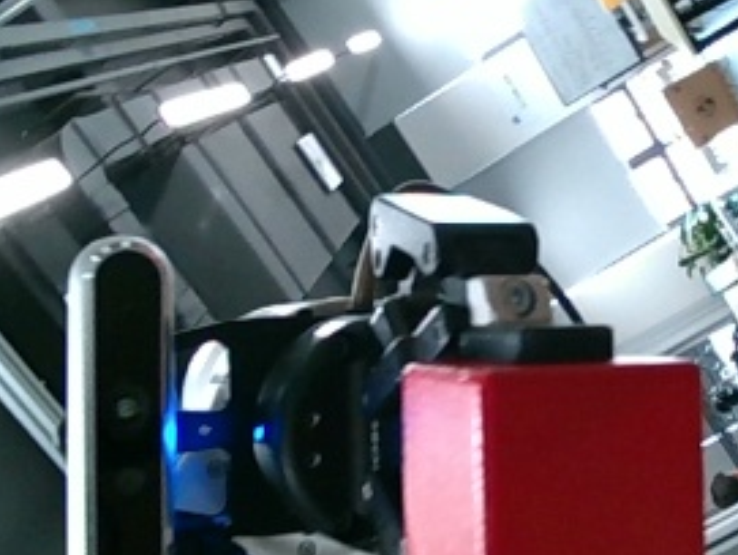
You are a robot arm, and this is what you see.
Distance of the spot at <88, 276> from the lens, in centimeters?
29.6 centimeters
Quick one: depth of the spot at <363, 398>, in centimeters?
30.0 centimeters
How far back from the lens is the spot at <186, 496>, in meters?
0.328 meters
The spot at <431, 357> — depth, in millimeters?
262 millimeters
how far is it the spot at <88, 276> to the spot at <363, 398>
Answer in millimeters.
79 millimeters
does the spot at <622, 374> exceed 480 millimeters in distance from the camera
Nope
